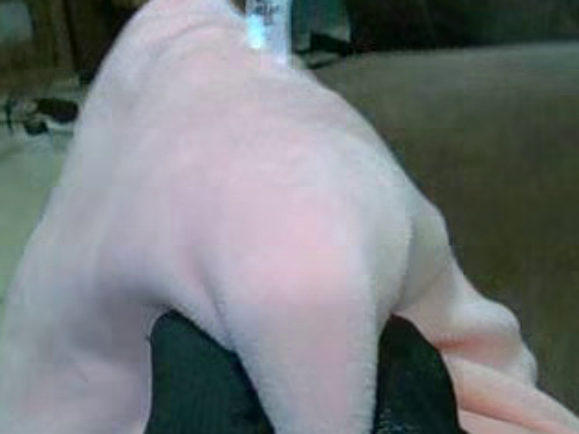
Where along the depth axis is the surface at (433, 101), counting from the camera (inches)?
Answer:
Approximately 15.3 inches
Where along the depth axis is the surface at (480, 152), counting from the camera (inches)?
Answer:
Approximately 12.9 inches
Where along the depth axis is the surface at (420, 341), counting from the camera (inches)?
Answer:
Approximately 3.0 inches
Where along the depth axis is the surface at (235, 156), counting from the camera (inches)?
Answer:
Approximately 3.6 inches
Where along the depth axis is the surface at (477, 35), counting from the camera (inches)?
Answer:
Approximately 21.9 inches
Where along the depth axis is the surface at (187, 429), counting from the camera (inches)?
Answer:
Approximately 2.4 inches
